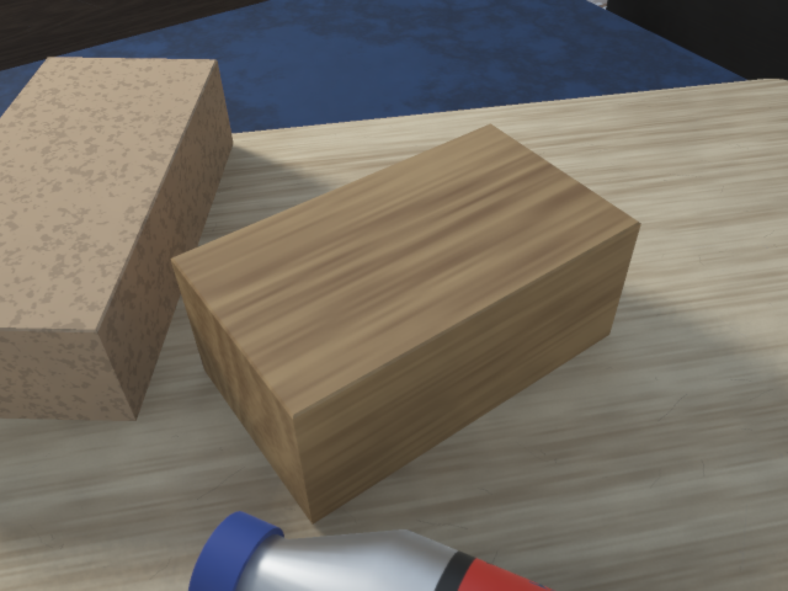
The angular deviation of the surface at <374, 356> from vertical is 90 deg.
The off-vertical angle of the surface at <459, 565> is 53 deg.
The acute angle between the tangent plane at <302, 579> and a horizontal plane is 26 deg.
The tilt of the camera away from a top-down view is 45 deg.
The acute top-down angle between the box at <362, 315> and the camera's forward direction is 55 deg.
